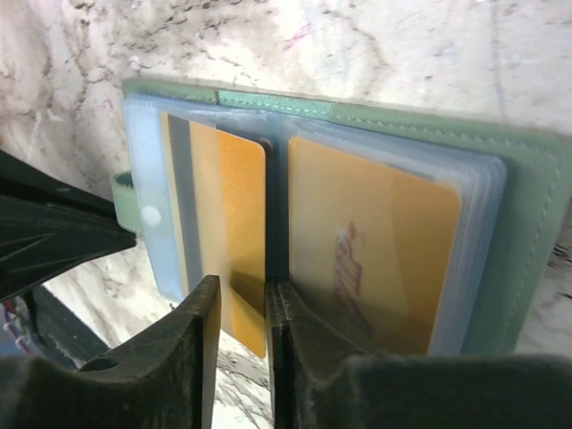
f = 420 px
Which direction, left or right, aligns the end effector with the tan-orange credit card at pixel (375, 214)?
Right.
